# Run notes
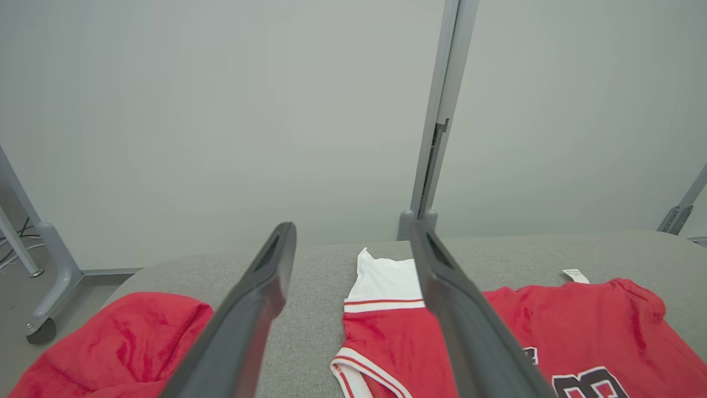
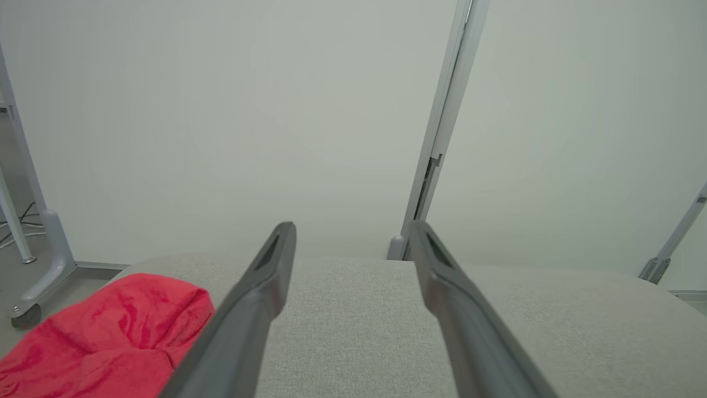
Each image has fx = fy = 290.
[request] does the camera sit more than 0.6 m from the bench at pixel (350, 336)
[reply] no
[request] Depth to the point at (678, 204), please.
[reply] 0.887 m
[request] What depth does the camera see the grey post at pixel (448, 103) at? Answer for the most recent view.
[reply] 0.704 m
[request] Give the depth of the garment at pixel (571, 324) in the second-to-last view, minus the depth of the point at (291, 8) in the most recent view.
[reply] -0.281 m
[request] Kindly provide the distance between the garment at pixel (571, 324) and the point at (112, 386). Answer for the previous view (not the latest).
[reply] 0.463 m
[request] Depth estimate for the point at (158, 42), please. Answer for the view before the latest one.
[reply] 0.547 m
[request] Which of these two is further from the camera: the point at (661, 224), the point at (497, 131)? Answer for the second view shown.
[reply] the point at (661, 224)
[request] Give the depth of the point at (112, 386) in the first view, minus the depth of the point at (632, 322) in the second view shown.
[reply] -0.205 m
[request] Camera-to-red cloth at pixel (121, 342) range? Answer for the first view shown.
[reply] 0.263 m
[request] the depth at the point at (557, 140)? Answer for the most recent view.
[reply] 0.762 m
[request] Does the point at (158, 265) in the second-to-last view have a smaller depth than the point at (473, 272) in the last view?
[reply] yes
